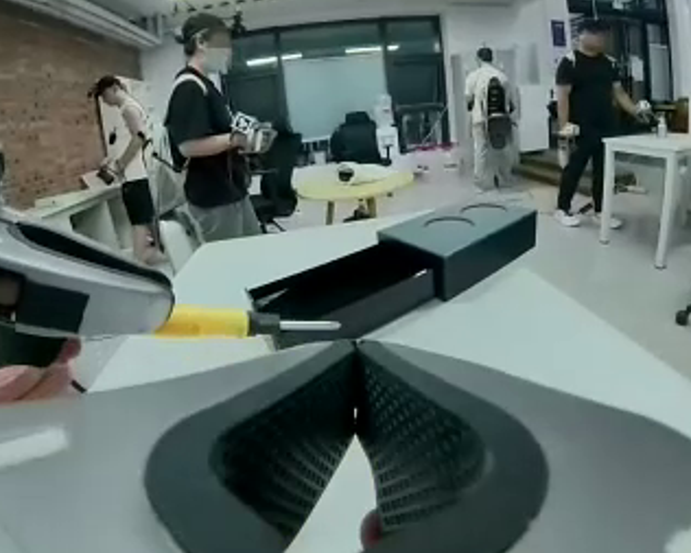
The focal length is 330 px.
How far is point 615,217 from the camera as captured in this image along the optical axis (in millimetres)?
2386

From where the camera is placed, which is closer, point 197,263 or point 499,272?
point 499,272

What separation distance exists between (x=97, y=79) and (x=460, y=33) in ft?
16.123

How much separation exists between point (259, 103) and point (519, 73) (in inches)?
156.49

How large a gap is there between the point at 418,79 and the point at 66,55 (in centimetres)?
451.5

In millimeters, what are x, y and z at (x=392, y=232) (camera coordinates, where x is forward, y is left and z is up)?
(515, -74, 67)

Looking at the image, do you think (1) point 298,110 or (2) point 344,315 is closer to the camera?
(2) point 344,315

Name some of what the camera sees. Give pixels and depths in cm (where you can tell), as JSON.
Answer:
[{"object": "drawer", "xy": [331, 280], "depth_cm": 51.1}, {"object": "screwdriver", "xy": [206, 322]}]

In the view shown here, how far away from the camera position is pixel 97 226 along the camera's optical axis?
265.1 cm

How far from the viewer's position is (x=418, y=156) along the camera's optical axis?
4.332 meters

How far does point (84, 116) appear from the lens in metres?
2.799

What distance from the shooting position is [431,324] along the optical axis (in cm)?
40.9

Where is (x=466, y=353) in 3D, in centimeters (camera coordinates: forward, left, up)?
(35.7, -13.0, -8.7)

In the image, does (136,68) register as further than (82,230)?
Yes

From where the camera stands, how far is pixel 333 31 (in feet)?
12.536

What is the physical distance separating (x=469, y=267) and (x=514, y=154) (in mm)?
4866

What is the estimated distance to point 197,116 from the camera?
3.716 ft

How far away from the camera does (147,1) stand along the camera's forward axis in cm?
282.0
